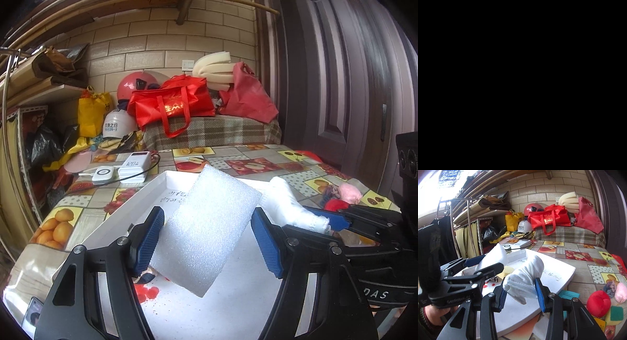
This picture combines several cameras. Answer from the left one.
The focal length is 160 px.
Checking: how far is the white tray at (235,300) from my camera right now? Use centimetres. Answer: ~12.4 centimetres
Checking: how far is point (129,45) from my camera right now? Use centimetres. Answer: ~74.5 centimetres
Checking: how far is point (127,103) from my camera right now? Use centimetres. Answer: ~70.9 centimetres
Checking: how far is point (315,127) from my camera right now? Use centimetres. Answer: ~79.0 centimetres
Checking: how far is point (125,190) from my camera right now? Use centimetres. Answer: ~33.8 centimetres
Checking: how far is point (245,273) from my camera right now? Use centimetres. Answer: ~15.7 centimetres
